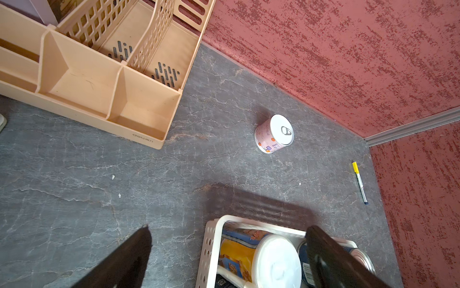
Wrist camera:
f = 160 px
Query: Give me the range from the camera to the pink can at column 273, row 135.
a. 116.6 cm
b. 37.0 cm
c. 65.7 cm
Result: b
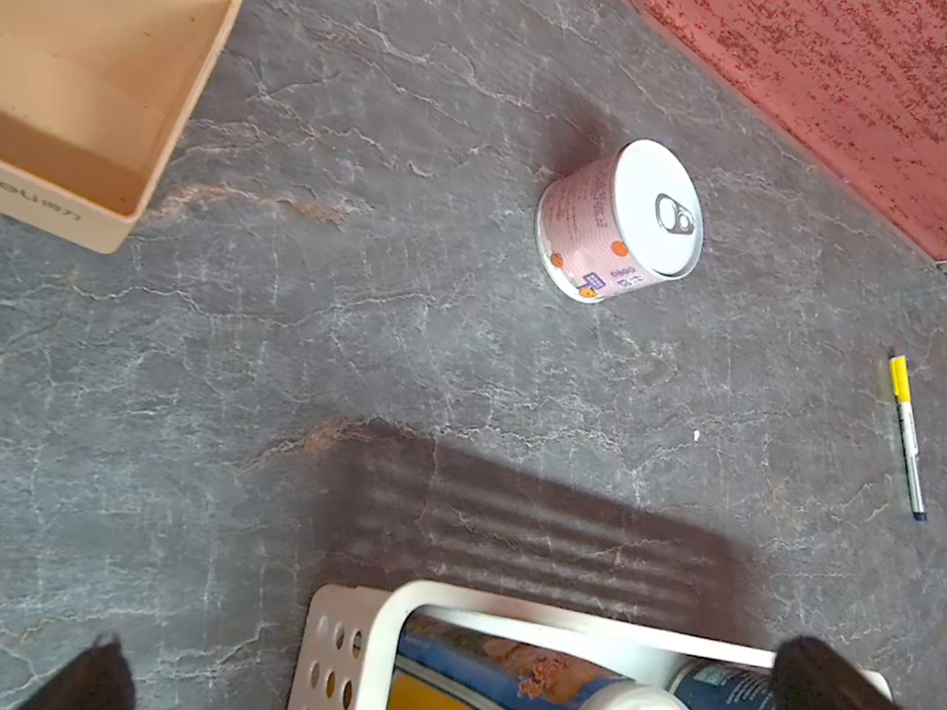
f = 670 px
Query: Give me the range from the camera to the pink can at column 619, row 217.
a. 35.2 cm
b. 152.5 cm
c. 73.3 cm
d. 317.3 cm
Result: a
